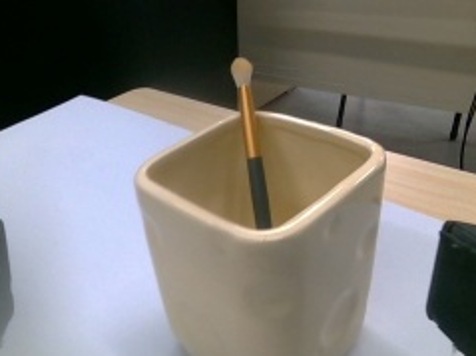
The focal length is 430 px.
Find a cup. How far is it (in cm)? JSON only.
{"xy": [265, 289], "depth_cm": 14.8}
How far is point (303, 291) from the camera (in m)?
0.154
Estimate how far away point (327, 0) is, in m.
1.343
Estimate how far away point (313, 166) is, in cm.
20.0
